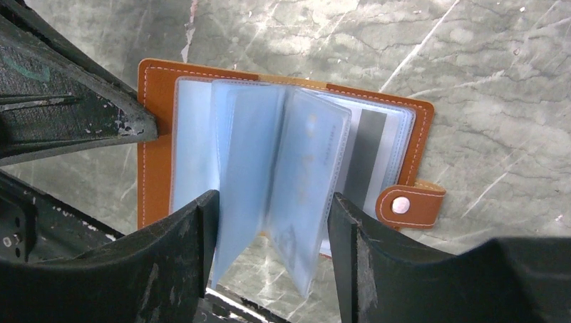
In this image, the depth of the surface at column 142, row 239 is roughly 8.9 centimetres.
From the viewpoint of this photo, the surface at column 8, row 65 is 12.7 centimetres away.
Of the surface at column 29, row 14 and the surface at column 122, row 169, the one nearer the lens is the surface at column 29, row 14.
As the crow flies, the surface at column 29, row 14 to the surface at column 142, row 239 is 12.9 centimetres.
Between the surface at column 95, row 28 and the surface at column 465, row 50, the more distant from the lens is the surface at column 95, row 28.
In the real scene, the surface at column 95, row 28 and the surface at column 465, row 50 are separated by 24.2 centimetres, point to point.
